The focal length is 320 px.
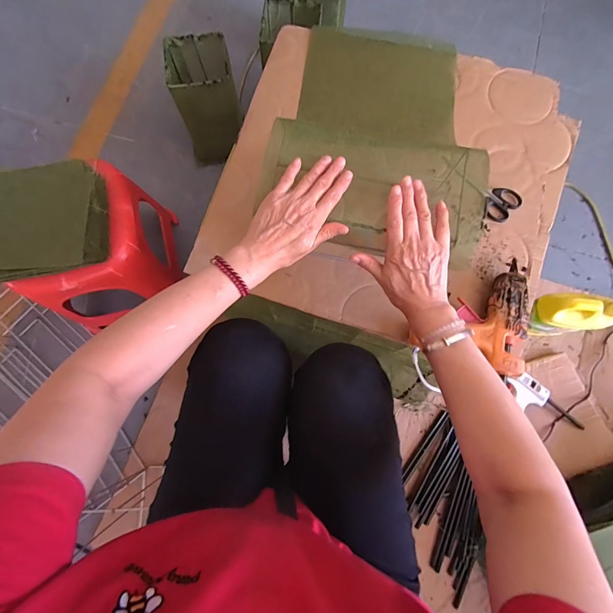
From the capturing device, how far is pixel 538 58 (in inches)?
40.93

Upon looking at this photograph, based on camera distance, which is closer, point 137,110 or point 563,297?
point 563,297

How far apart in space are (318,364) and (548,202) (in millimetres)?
504

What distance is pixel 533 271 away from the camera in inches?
20.96

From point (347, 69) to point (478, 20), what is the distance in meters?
0.873

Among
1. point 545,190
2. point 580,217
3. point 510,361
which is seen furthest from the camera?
point 580,217

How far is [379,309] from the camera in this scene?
0.517 meters

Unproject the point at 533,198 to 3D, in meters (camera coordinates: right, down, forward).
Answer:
(0.396, -0.187, 0.554)

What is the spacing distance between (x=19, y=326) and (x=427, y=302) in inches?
38.68

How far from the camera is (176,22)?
1083mm

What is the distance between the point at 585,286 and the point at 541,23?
92.3cm

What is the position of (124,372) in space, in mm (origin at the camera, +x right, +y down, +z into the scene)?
(-178, 64, 312)

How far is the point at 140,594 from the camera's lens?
0.218 m

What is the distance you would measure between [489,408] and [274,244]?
0.296 meters

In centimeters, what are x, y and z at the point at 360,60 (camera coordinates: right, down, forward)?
(10.3, -47.3, 61.3)

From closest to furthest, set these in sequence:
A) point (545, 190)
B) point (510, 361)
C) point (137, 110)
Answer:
point (510, 361) < point (545, 190) < point (137, 110)

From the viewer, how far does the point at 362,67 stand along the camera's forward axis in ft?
1.998

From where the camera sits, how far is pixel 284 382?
41.9cm

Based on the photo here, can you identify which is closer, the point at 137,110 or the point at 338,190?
the point at 338,190

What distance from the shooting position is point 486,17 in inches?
42.86

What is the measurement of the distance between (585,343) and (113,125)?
4.948 feet

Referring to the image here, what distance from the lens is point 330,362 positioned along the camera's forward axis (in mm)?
396
